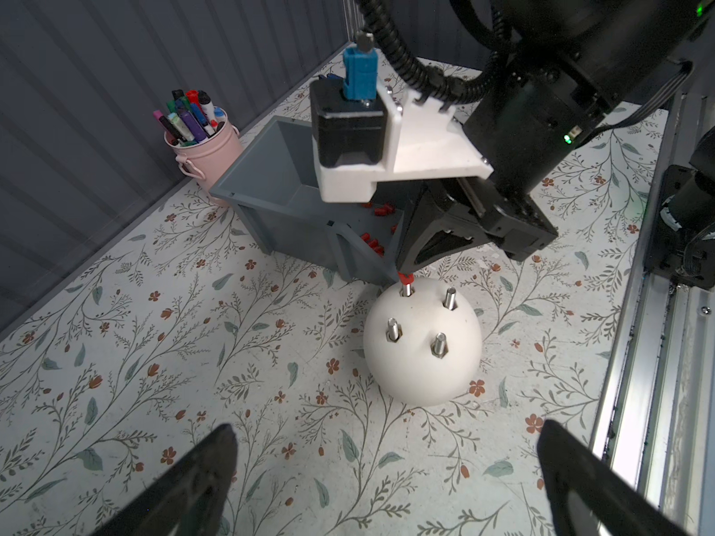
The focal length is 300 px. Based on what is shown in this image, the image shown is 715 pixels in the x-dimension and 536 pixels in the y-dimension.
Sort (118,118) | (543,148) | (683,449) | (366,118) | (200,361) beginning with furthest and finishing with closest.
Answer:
(118,118) > (200,361) > (683,449) > (543,148) > (366,118)

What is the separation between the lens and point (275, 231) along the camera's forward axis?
41.2cm

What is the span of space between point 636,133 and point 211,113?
0.694 meters

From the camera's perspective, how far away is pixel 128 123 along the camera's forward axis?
50.9 centimetres

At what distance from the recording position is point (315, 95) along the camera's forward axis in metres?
0.125

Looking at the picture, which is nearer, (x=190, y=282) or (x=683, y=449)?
(x=683, y=449)

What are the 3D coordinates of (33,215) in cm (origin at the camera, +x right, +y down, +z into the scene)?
(-44.4, -6.7, 45.6)

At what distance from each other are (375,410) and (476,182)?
0.882ft

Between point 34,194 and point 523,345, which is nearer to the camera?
point 523,345

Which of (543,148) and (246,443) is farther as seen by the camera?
(246,443)

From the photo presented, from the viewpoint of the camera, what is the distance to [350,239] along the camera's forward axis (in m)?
0.330

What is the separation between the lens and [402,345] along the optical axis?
256 mm

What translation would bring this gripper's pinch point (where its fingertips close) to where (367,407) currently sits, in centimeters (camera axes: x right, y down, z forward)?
(0.4, 9.8, 24.6)

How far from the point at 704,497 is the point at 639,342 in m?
0.137

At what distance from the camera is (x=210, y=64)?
1.882 feet

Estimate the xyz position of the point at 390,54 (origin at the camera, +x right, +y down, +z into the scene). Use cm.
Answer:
(1.4, -7.9, 11.7)

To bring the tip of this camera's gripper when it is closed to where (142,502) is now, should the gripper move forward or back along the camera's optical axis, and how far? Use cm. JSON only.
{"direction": "back", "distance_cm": 2.5}

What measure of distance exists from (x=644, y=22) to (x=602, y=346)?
0.331 meters

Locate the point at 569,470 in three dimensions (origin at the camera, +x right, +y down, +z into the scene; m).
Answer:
(0.055, 0.049, 0.073)

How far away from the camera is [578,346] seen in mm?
330

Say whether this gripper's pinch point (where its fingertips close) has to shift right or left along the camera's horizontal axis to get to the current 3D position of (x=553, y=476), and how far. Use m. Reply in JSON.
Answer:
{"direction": "right", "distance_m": 0.047}

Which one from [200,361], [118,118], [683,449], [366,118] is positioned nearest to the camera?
[366,118]

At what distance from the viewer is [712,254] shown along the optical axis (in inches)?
13.53

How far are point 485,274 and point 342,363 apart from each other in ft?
0.721

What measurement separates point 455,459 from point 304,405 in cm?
17.3

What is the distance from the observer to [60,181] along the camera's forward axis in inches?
18.34

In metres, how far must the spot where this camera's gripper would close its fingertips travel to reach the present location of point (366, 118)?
0.110
